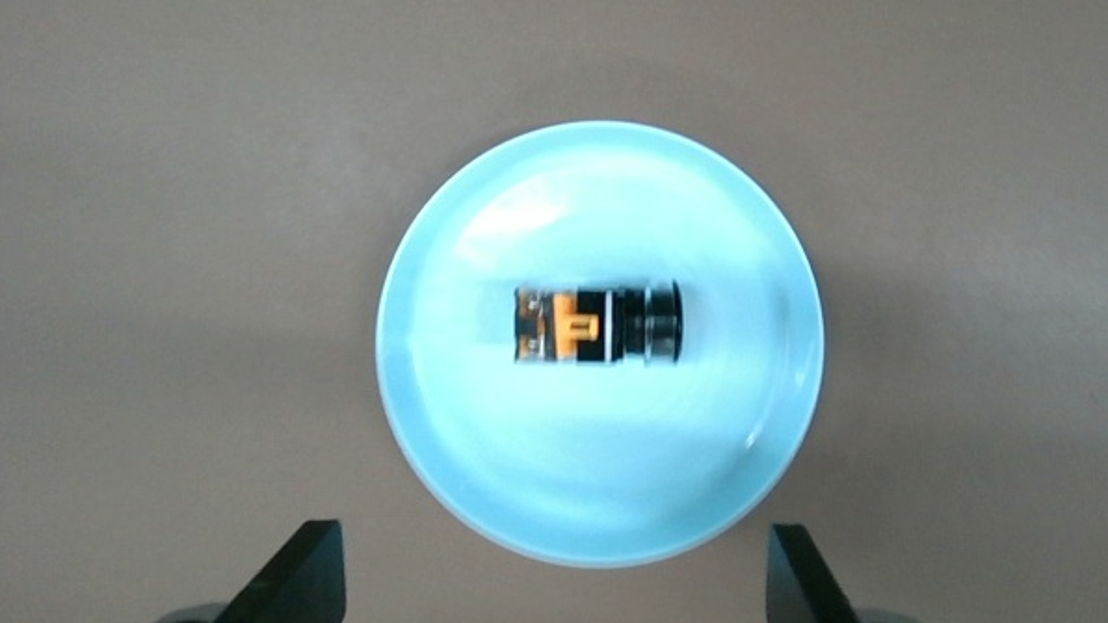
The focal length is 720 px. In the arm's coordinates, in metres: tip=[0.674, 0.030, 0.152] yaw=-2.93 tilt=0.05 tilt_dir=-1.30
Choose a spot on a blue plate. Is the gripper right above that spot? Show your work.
Blue plate: at (580, 463)
Where the gripper would land: (579, 422)
Gap right in the image ~ 0.001 m
Gap up in the image ~ -0.019 m
Image right, in the arm's axes = (cos(yaw), sin(yaw)) = (cos(-2.93), sin(-2.93)) = (-0.978, -0.210)
Image up, in the arm's axes = (-sin(yaw), cos(yaw)) = (0.210, -0.978)
Move = gap right * image right + gap up * image up = 0.001 * (-0.978, -0.210) + (-0.019) * (0.210, -0.978) = (-0.005, 0.018) m
Goal = tip + move = (0.674, 0.030) + (-0.005, 0.018) = (0.669, 0.048) m
Distance to move = sqrt((-0.005)**2 + 0.018**2) = 0.019 m
Lined up (within 0.02 m)? 0.019 < 0.02, so yes
